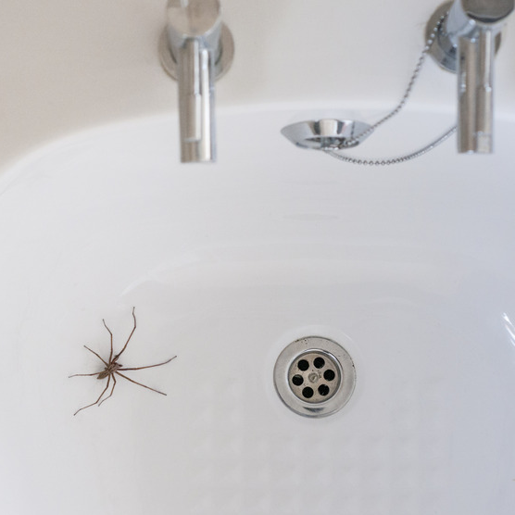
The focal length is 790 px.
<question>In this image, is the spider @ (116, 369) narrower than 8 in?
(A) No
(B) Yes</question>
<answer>(B)</answer>
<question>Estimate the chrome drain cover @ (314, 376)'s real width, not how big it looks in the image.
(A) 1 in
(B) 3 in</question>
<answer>(B)</answer>
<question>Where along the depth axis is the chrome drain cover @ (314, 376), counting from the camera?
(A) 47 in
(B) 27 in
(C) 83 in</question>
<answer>(B)</answer>
